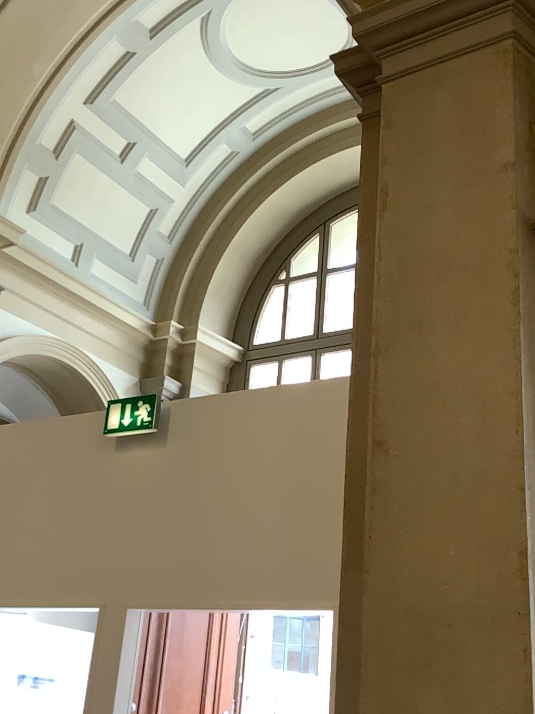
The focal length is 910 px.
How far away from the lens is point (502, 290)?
3055mm

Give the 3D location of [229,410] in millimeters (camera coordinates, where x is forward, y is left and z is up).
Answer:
(4809, 200, -281)

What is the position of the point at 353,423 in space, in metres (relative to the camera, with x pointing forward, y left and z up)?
(3.21, -0.30, -0.23)

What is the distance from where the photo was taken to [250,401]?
4747 mm

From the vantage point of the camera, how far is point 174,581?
4588 millimetres

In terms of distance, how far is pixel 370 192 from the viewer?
11.5ft

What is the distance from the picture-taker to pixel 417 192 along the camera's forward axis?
3401 millimetres

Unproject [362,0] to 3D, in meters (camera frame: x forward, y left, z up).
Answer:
(3.85, -0.40, 1.51)

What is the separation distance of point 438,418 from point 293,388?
1.66 metres

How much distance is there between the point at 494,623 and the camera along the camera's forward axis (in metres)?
2.67

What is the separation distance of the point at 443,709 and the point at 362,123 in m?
2.21

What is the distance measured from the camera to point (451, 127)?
11.2ft

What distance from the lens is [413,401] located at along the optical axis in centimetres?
310

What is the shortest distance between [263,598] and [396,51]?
2.49m

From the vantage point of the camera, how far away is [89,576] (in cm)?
487
